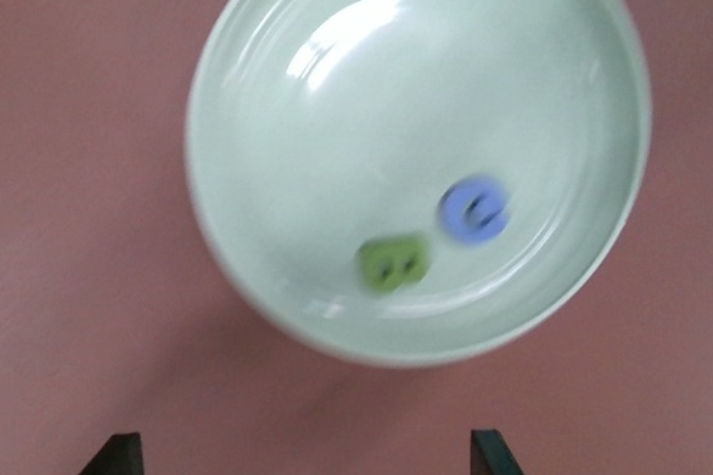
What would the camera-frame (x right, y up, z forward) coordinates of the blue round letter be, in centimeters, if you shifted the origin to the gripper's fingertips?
(7.2, 7.4, 9.6)

